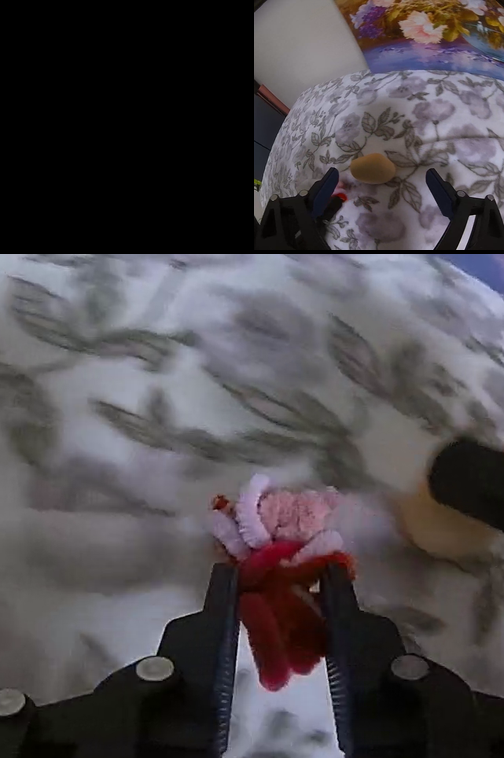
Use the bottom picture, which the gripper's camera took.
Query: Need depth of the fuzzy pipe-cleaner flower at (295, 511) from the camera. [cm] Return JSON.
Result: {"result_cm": 13.1}
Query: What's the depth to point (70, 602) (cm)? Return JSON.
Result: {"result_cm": 13.8}
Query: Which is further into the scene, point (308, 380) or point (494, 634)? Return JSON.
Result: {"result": "point (308, 380)"}
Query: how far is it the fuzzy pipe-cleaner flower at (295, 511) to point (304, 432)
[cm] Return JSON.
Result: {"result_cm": 6.8}
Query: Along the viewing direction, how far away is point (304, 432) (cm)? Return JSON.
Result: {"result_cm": 19.0}
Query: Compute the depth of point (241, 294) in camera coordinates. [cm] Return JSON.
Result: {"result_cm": 22.2}
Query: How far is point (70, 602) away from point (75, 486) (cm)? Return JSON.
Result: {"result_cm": 4.0}
